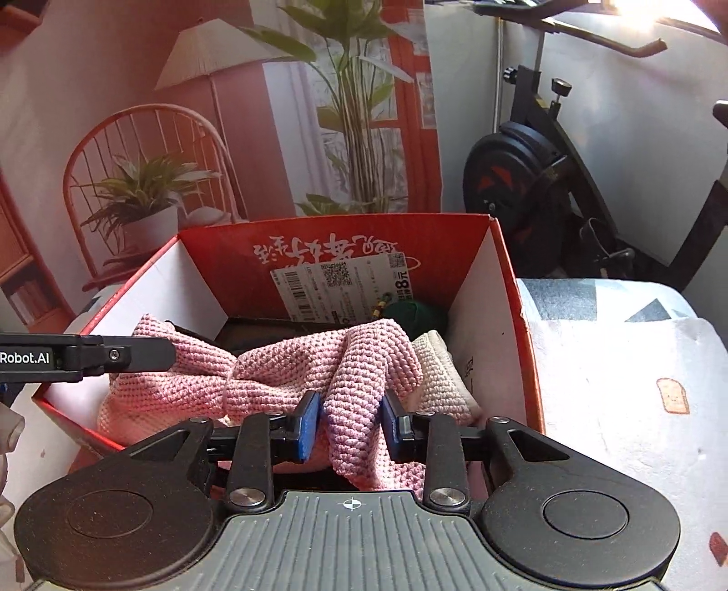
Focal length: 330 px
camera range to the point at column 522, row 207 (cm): 85.7
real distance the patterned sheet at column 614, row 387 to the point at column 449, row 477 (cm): 29.2
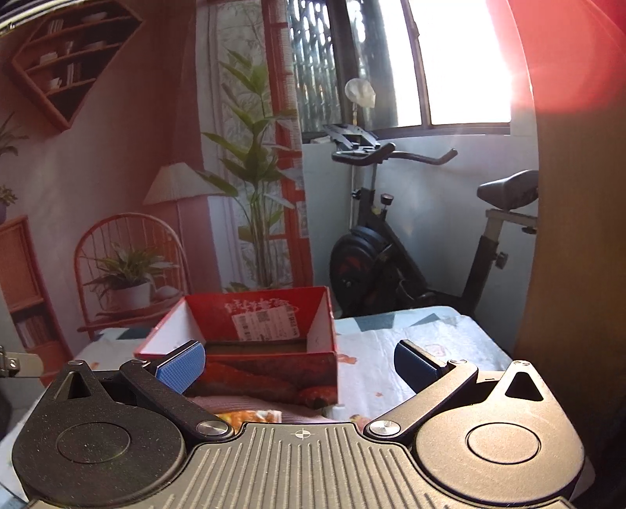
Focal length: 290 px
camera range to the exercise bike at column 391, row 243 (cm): 115.6
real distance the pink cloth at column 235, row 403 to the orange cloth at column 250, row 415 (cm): 4.5
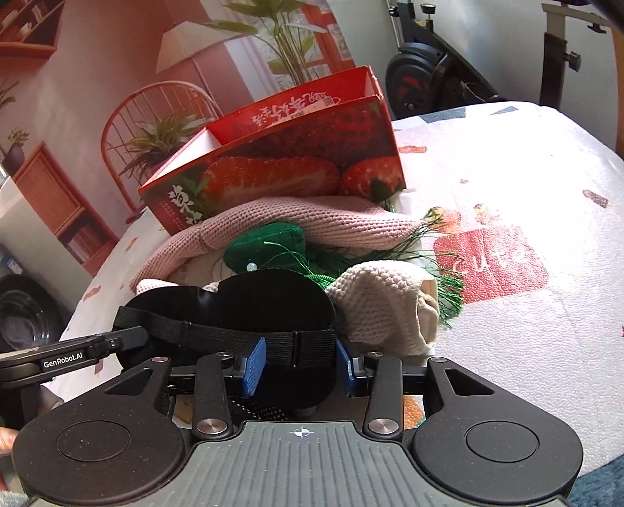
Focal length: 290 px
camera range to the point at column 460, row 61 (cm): 65.6
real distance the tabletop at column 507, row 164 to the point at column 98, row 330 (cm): 64.7
